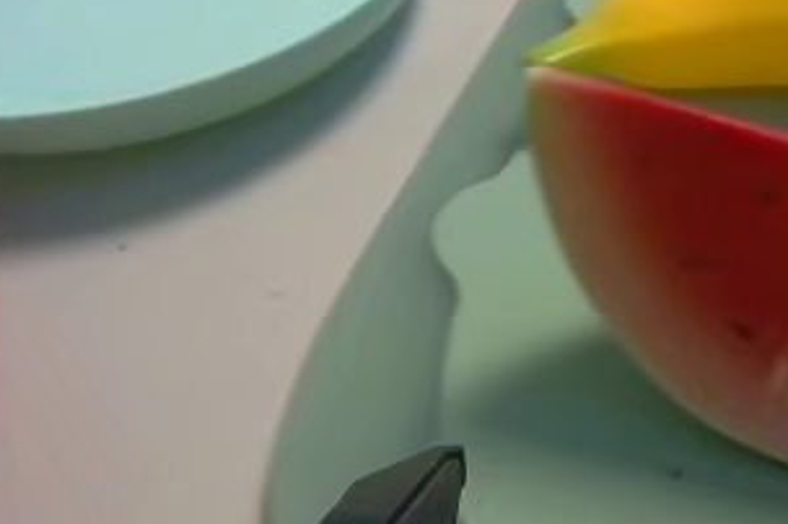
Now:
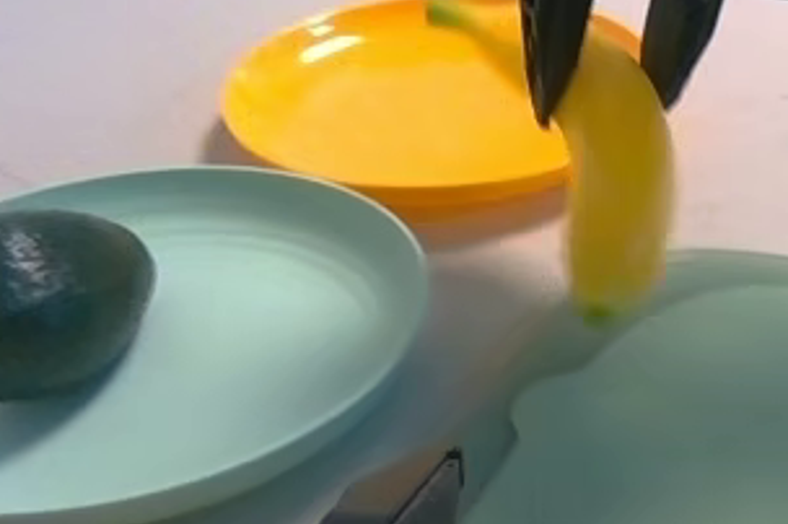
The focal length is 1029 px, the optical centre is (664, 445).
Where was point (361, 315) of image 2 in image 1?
out of view
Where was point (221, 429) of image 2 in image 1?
[236, 35]
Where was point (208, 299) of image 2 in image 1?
out of view
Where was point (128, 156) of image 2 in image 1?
out of view
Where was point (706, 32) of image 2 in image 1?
out of view
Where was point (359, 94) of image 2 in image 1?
out of view
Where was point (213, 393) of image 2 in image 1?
out of view
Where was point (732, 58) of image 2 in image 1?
out of view
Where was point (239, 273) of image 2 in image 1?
out of view
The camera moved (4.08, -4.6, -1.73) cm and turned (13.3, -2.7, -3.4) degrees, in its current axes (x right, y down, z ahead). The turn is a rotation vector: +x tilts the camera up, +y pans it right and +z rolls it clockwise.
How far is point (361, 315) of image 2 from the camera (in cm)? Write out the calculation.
Same point in image 1: out of view, so can't triangulate
Depth ≈ 36.8 cm
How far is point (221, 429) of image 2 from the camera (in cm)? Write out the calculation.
Same point in image 1: (236, 35)
Lens distortion: small
Corrected for the turn = (236, 35) rotated by (-13.3, 2.7, 3.4) degrees = (333, 276)
Shift in y = 276 - 429 = -153 px
Pixels from centre = 276 - 445 = -169 px
Depth = (focal length · move down - pixels from centre · move ahead) / shift = (1029 · (-4.6) - (-169) · (-1.73)) / (-153) = (-4733.4 - 292.37) / (-153) = -5025.77 / (-153) = 32.8 cm
